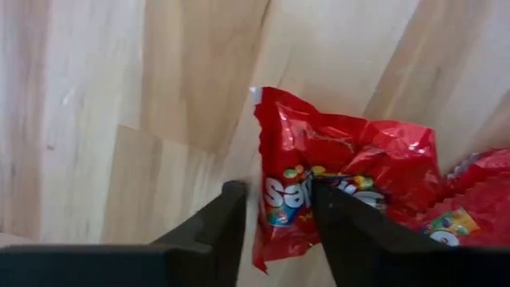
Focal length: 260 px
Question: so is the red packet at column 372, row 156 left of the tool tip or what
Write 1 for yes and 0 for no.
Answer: 0

